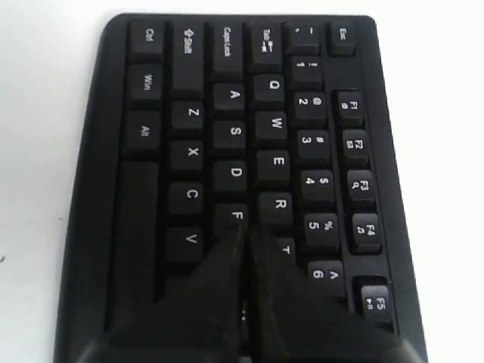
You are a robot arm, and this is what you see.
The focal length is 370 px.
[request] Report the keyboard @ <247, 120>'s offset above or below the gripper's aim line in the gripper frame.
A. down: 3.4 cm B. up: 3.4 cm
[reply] B. up: 3.4 cm
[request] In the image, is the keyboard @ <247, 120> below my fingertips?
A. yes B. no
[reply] B. no
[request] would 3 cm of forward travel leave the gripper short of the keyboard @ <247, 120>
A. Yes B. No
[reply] A. Yes
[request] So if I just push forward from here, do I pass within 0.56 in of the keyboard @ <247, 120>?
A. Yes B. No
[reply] B. No
